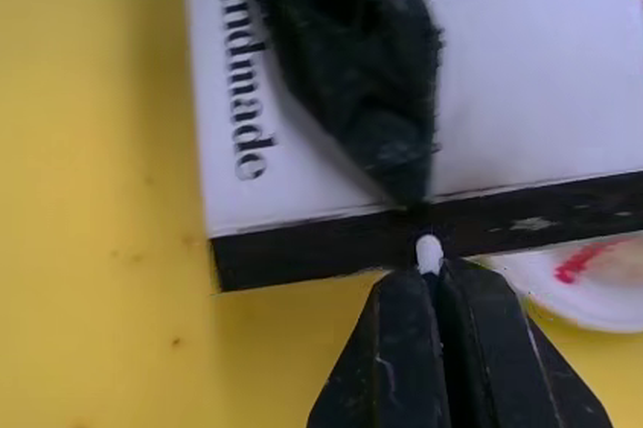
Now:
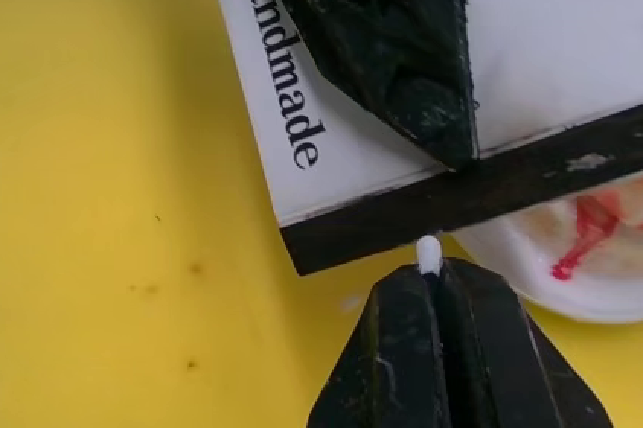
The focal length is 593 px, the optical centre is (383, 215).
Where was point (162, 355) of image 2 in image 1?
[144, 333]
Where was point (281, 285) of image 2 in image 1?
hidden
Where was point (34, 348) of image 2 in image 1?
[2, 314]
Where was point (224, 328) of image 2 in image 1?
[213, 308]
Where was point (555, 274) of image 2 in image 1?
[559, 277]
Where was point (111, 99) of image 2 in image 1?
[105, 57]
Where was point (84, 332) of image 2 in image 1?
[59, 302]
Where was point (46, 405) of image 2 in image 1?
[11, 379]
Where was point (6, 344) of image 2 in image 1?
out of view
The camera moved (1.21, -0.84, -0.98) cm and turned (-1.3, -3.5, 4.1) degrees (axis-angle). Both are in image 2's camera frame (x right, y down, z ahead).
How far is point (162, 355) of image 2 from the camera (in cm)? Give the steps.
Match in image 1: (144, 333)
Lens distortion: small
Corrected for the turn = (144, 333) rotated by (1.3, 3.5, -4.1) degrees = (194, 332)
Shift in x = 194 - 162 = 32 px
Pixels from centre = 194 - 383 = -189 px
Depth = (focal length * move right - pixels from centre * move ahead) / shift = (593 * 1.21 - (-189) * (-0.98)) / 32 = (717.53 - 185.22) / 32 = 532.31 / 32 = 16.6 cm
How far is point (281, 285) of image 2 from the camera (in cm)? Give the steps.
Match in image 1: hidden, so can't triangulate
Depth ≈ 18.0 cm
